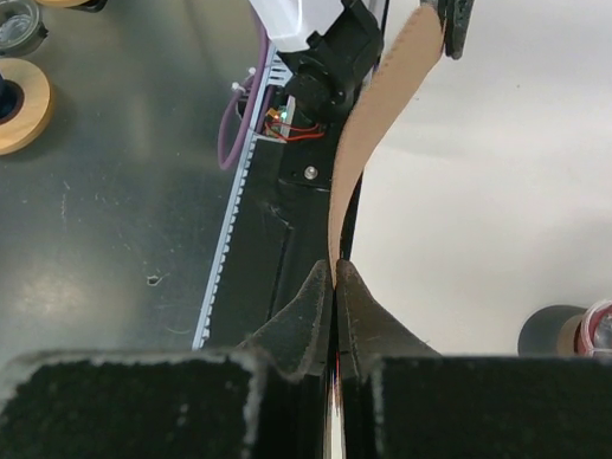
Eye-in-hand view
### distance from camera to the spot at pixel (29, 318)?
~498 millimetres

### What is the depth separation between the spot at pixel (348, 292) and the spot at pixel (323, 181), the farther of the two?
~388 millimetres

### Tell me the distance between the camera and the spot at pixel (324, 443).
~65 millimetres

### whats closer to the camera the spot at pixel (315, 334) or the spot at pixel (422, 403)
the spot at pixel (422, 403)

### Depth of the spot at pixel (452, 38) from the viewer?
~129 millimetres

